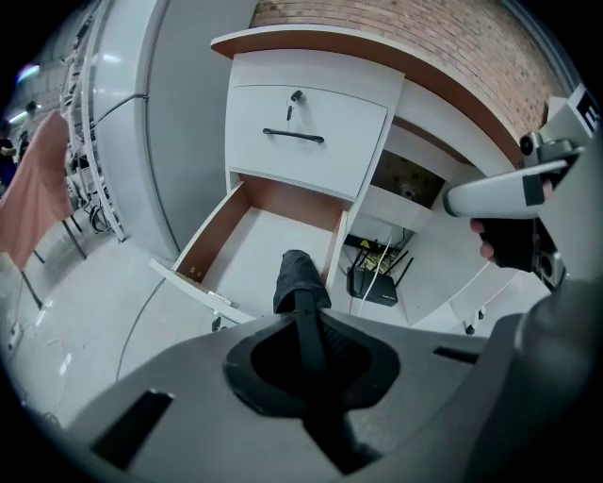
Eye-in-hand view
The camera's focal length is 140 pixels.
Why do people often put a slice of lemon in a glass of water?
It gives the water a fresh, slightly sour flavour.
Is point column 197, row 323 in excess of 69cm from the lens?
no
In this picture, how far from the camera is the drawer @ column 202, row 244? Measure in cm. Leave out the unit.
28.3
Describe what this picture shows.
A wide-angle robot camera view shows a white desk unit with its lower drawer pulled open, a black device with antennas beside it, and a brick-patterned wall behind.
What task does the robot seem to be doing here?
It seems to be opening or closing a drawer.
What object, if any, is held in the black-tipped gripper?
No object is visible in it
